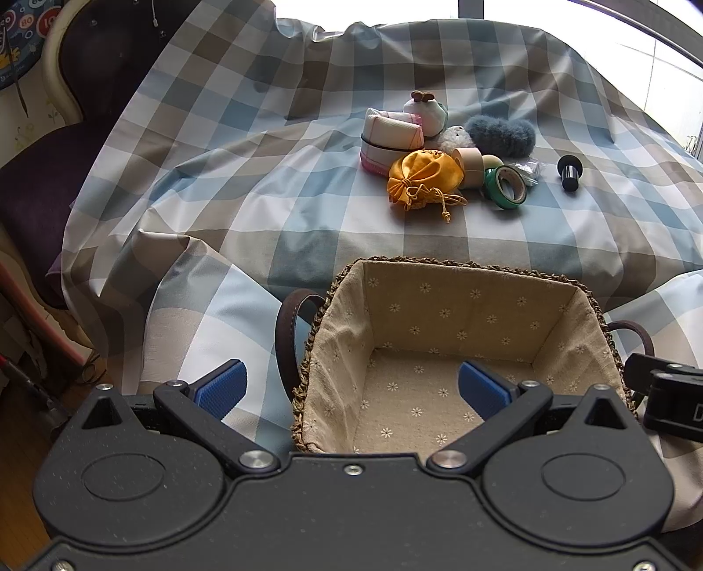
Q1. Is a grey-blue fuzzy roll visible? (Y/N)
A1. Y

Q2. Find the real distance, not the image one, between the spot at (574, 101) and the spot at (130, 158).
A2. 83.9 centimeters

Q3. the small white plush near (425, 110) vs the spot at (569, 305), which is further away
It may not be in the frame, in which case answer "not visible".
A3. The small white plush near (425, 110)

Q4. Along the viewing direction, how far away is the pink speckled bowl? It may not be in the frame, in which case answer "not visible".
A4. not visible

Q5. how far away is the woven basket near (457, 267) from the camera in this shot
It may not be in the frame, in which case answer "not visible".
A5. 26.9 centimeters

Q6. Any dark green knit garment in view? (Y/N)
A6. N

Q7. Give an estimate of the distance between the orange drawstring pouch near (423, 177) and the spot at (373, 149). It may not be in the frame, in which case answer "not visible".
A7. 7.7 centimeters

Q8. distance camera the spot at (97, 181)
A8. 37.4 centimeters

